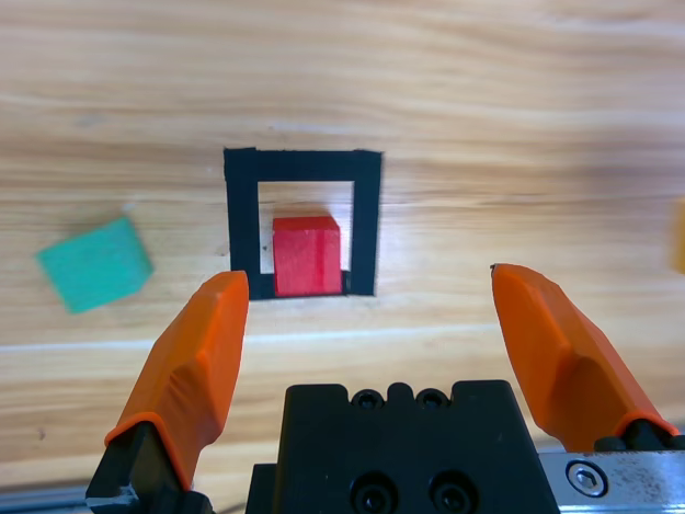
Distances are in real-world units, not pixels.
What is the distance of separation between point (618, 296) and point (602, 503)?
1.123ft

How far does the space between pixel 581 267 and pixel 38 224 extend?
0.383m

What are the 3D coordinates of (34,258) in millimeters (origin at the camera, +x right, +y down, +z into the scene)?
(-195, 1, 271)

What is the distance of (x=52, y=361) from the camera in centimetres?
29.1

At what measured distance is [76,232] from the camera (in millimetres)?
271

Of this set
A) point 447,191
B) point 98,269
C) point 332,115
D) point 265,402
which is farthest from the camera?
point 265,402

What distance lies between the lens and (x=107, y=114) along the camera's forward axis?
255 mm

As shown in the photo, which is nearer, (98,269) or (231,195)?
(98,269)

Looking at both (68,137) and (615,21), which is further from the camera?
(615,21)

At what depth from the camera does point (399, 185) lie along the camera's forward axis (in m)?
0.294

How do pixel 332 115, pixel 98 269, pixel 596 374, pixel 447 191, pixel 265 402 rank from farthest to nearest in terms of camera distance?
pixel 265 402
pixel 447 191
pixel 332 115
pixel 98 269
pixel 596 374

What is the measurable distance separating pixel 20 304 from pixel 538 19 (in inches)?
15.07

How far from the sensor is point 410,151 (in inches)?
11.35

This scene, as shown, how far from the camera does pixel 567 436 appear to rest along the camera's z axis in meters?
0.097

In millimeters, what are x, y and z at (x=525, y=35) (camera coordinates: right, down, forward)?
(119, -144, 278)

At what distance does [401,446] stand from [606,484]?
0.032 metres

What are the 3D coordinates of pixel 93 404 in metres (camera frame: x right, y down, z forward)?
(-0.177, 0.106, 0.305)

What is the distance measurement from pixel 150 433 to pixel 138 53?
0.794 ft

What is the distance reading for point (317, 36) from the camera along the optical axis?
0.852 feet

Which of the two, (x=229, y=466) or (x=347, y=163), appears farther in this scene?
(x=229, y=466)

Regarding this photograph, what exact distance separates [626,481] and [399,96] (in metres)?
0.253

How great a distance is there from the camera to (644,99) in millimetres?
302

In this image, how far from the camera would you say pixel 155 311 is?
11.53 inches
